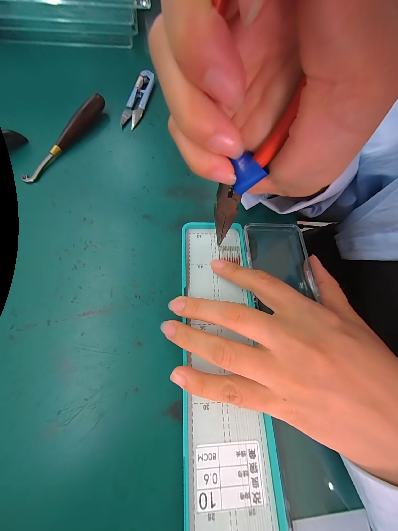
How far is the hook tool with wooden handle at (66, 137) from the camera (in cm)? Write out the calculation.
Edge pixels: (102, 97), (29, 184)
Physical span ≈ 12.2 cm
Span in pixels = sqrt((102 - 29)^2 + (184 - 97)^2) = 114 px
Focal length ≈ 180 px
Depth = focal length * physical span / span in pixels = 180 * 12.2 / 114 = 19.3 cm
